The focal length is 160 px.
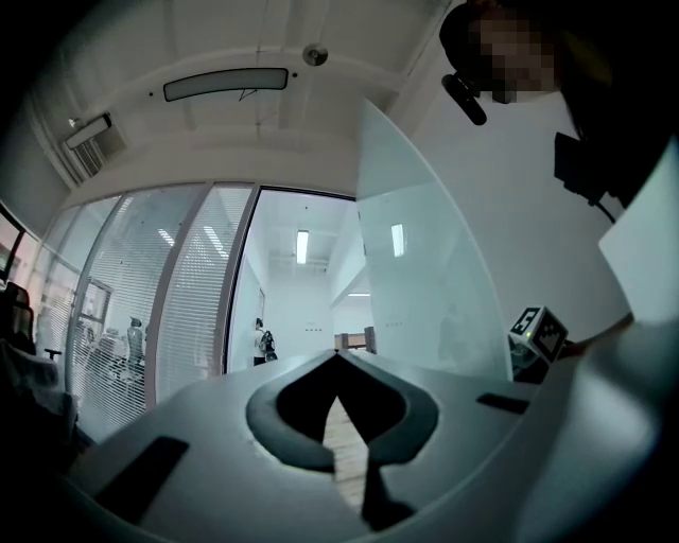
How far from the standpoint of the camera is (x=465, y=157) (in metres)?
0.626

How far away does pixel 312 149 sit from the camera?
1.627 meters

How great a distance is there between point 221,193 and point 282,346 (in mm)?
3799

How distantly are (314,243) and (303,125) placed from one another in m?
2.730

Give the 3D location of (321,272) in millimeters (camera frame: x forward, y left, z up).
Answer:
(4972, 552, 6)

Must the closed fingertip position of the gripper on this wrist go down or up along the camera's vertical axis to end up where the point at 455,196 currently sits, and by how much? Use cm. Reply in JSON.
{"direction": "up", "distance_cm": 47.3}

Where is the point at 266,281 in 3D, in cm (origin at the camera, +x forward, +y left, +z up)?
(418.1, 200.4, -25.8)

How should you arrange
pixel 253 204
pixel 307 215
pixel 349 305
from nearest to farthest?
pixel 253 204, pixel 307 215, pixel 349 305

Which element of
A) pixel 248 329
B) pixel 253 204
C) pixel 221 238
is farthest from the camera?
pixel 248 329

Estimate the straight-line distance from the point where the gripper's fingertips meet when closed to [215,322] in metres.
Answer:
0.957

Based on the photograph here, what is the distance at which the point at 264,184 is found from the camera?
1.205 meters

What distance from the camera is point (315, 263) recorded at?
4.914 m

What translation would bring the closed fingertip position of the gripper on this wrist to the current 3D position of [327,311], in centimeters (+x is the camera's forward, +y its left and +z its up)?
(443.7, 36.5, -108.1)

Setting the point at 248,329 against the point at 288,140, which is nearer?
the point at 288,140

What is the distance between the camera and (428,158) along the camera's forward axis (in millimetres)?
902

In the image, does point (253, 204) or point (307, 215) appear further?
point (307, 215)

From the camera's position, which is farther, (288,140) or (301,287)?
(301,287)

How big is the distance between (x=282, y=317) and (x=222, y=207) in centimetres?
357.5

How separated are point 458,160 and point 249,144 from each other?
6.709ft

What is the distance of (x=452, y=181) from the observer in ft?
2.418

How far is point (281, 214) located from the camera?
10.534 feet

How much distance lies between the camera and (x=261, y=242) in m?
3.389

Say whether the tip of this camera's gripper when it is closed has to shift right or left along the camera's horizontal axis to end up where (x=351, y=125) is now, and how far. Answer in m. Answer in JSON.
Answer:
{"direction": "right", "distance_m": 0.165}

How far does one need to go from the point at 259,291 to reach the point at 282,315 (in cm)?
110.0

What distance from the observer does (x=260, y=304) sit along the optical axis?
3639mm

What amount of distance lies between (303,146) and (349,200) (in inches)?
39.07

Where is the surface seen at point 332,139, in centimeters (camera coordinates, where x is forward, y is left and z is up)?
(188.6, 10.0, 188.7)
